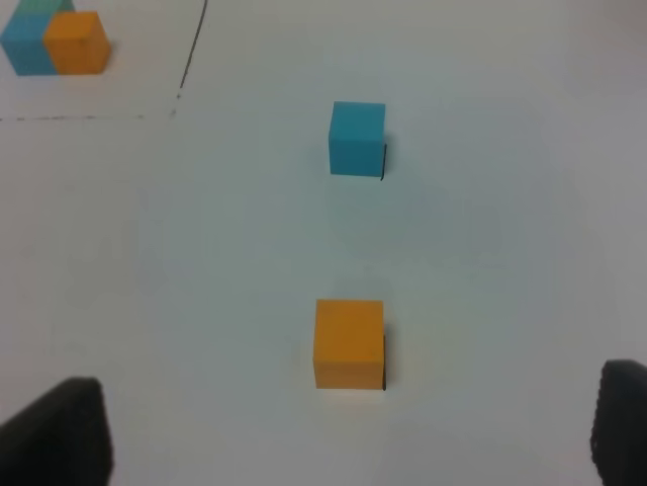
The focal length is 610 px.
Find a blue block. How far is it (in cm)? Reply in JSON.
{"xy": [356, 138], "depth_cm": 46.4}
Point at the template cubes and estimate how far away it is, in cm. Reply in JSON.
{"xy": [56, 44], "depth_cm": 55.5}
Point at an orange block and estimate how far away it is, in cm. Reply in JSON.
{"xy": [350, 341], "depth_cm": 35.9}
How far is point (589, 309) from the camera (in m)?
0.412
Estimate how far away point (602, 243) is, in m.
0.446
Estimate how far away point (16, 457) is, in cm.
8.9
